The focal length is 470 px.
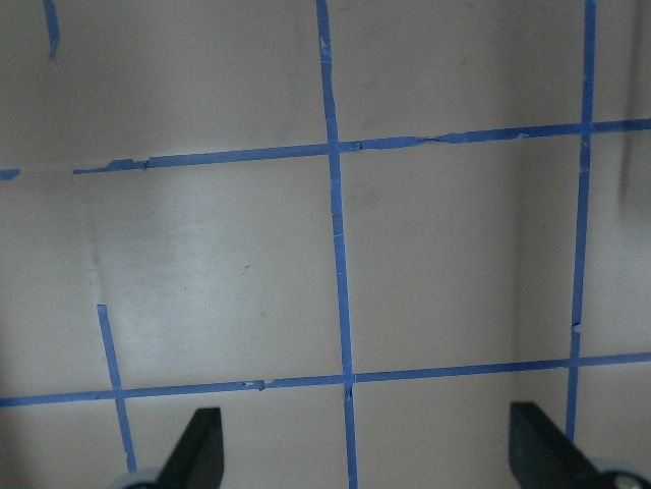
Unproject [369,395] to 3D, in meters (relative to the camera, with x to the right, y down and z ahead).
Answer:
(0.041, 0.166, 0.505)

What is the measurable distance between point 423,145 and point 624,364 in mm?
319

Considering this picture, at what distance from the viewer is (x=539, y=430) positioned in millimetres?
127

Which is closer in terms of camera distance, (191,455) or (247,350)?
(191,455)

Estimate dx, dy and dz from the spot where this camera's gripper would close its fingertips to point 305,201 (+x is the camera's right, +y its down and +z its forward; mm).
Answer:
(-36, -99, 297)

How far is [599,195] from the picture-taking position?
0.456m

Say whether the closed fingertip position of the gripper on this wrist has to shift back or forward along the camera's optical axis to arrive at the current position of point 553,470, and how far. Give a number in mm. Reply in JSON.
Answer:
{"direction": "back", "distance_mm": 42}

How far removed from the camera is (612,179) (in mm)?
452

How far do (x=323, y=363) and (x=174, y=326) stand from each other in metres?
0.160

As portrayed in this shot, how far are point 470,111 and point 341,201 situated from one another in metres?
0.146

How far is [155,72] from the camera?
42.9cm

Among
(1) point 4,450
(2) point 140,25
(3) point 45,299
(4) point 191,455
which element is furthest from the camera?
(1) point 4,450

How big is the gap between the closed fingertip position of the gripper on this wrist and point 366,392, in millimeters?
360

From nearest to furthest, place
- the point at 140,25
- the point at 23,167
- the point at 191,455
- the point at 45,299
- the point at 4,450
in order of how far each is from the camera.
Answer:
the point at 191,455 < the point at 140,25 < the point at 23,167 < the point at 45,299 < the point at 4,450

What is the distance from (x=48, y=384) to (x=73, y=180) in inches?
8.80

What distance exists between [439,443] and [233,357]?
246 millimetres

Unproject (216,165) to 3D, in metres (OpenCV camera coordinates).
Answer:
(-0.110, -0.072, 0.449)

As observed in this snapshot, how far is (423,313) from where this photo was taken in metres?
0.483

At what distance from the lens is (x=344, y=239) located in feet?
1.527

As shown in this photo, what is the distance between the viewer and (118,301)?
0.479 m

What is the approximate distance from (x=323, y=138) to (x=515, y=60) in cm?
18.7

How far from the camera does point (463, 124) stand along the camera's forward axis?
44.0 centimetres

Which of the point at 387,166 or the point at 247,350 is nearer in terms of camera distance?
the point at 387,166

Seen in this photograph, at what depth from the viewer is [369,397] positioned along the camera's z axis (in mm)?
506

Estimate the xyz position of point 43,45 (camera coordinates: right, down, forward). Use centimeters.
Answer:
(-26.1, -17.8, 42.4)

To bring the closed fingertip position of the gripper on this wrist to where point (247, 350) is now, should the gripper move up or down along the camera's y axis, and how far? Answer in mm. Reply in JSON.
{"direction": "down", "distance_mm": 55}

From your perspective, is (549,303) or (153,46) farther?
(549,303)
